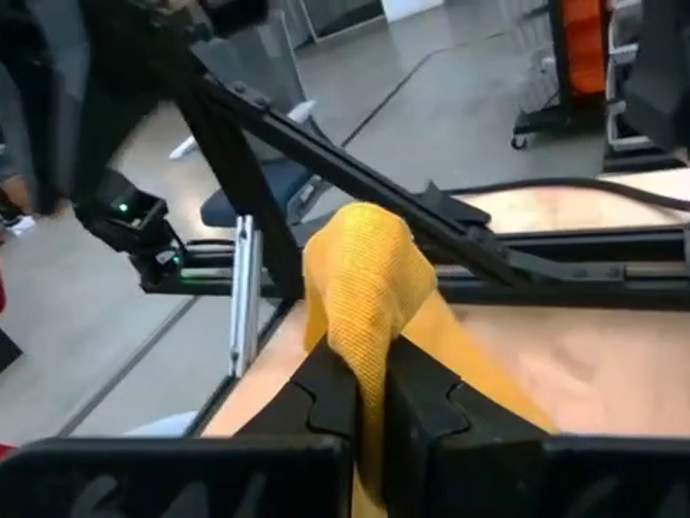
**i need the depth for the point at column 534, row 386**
about 0.314m

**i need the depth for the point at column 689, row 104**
about 0.238m

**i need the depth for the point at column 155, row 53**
about 0.206m

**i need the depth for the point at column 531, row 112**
about 2.342m

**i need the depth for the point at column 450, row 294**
about 0.398m

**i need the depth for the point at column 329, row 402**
about 0.067m

